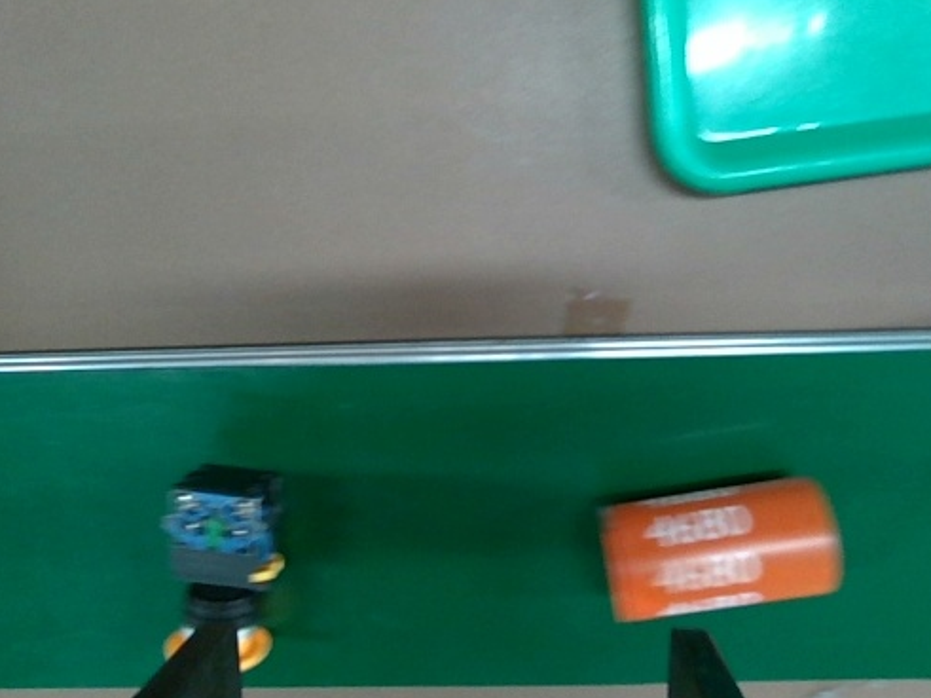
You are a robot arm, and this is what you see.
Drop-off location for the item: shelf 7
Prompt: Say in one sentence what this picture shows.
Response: It shows a view from above of a green strip with an orange cylinder and a small dark and blue item on it, beside a brownish surface with a green tray.

Prompt: the orange cylinder seen at (721,549) less than 30 cm from the end effector fingertips
Response: Yep

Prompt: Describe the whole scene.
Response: A brownish-grey surface fills the upper part of the view, with the corner of a shiny green tray at the top right. Below a thin metal strip is a dark green band holding a small dark object with a blue patterned face and an orange cylinder with white markings. Dark gripper tips poke in at the bottom edge.

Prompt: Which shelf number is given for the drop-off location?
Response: Shelf 7

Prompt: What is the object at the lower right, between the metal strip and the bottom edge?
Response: An orange cylinder with white lettering

